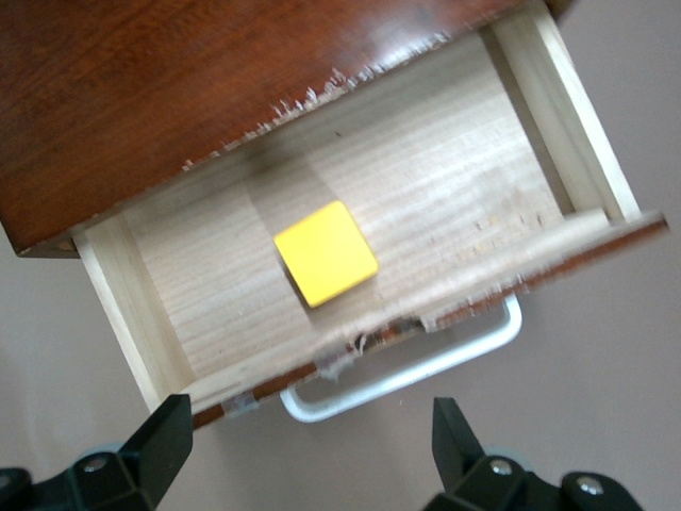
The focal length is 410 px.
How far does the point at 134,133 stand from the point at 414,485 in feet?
1.297

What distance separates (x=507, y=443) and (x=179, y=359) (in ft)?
1.039

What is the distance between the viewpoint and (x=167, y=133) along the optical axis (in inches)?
8.69

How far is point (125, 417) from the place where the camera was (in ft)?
1.445

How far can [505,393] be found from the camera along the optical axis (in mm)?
402

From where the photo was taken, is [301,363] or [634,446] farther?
[634,446]

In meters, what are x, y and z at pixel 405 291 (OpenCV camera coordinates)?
(0.044, 0.024, 0.292)

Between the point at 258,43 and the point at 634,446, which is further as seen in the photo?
the point at 634,446

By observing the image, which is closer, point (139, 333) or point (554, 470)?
point (139, 333)

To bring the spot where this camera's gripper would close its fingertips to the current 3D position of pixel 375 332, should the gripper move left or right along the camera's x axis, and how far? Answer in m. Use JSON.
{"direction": "right", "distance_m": 0.030}

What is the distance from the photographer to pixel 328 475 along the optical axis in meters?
0.418

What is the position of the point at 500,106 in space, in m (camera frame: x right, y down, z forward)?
(0.110, -0.105, 0.287)

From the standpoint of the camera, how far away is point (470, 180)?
0.290 metres

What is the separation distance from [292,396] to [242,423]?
0.614 ft

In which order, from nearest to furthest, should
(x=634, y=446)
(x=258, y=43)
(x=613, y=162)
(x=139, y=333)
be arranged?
(x=258, y=43) → (x=613, y=162) → (x=139, y=333) → (x=634, y=446)

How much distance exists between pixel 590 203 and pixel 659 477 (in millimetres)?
306

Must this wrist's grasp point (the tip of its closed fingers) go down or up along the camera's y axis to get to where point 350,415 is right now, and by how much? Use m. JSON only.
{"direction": "down", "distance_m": 0.101}

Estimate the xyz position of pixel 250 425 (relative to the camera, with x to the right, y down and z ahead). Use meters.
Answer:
(-0.096, 0.175, 0.427)

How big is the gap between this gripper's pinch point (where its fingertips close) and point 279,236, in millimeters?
119

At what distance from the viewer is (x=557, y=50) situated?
0.239m

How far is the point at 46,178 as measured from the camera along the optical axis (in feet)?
0.751

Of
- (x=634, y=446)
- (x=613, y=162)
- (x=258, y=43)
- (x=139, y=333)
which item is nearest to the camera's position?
(x=258, y=43)

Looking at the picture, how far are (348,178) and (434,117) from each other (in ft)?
0.244

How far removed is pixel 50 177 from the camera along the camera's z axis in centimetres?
22.9

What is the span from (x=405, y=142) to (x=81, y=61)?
203 millimetres

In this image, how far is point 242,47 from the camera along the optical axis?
21.7 cm

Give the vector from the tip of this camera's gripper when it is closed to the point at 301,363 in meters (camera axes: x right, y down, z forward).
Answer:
(-0.013, 0.001, 0.073)
